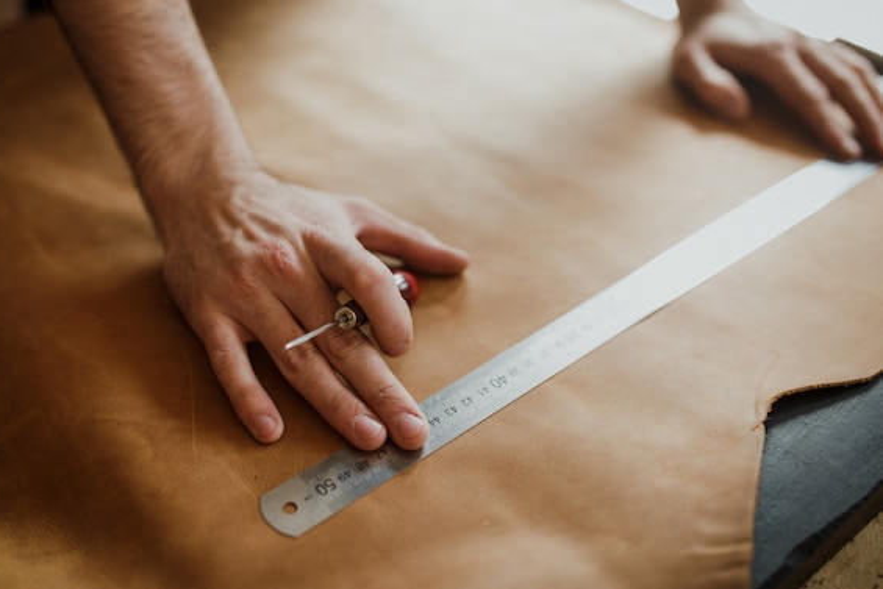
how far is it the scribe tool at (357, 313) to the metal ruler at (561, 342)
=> about 11.4 cm
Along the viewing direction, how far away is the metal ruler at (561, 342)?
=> about 59.0 cm
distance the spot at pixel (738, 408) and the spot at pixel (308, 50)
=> about 42.4 cm
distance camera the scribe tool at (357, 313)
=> about 56.8 cm
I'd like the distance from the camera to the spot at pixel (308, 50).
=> about 81.2 cm
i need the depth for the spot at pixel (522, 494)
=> about 52.6 cm
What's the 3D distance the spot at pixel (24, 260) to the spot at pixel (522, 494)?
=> about 33.5 cm
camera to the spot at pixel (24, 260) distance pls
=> about 65.7 cm
